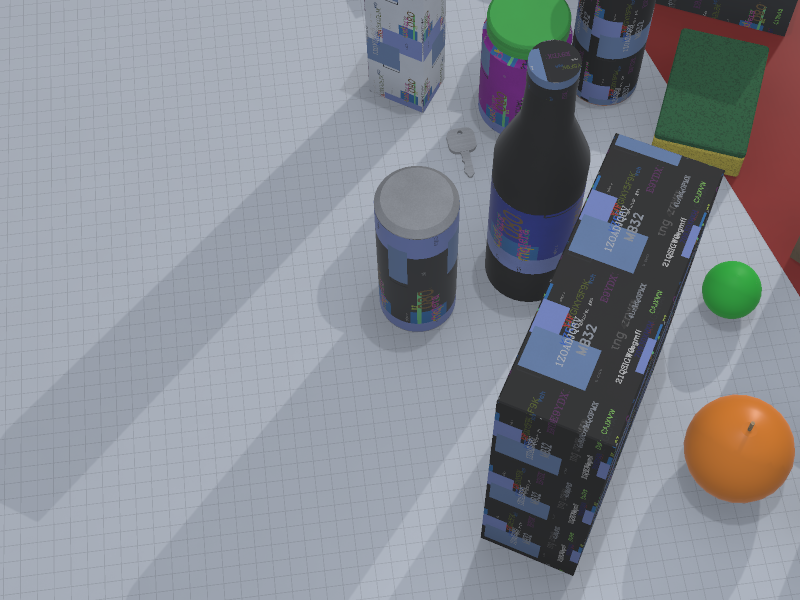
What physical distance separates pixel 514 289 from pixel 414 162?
135 millimetres

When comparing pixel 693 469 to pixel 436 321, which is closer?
pixel 693 469

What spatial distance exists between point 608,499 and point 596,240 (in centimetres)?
22.9

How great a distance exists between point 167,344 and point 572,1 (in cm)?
42.2

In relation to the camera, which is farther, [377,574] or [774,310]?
[774,310]

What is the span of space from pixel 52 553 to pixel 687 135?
0.523m

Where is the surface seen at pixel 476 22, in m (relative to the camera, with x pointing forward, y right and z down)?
(1.064, 0.060, -0.218)

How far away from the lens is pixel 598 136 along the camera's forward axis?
1.011 meters

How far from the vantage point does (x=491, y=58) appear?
94.2 cm

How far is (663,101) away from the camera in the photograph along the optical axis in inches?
38.91

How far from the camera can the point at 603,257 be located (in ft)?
2.339

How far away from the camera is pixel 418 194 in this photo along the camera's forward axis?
83.1 centimetres

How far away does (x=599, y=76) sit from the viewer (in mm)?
990

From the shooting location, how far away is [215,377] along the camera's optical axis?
3.029 ft

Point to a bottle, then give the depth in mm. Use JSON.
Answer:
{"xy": [537, 177], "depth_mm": 816}

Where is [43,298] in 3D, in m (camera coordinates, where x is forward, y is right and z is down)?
(0.954, -0.251, -0.001)

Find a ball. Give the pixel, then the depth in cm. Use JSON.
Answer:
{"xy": [731, 289], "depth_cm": 90.7}

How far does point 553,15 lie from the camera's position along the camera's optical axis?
928 mm

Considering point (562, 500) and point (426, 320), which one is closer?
point (562, 500)
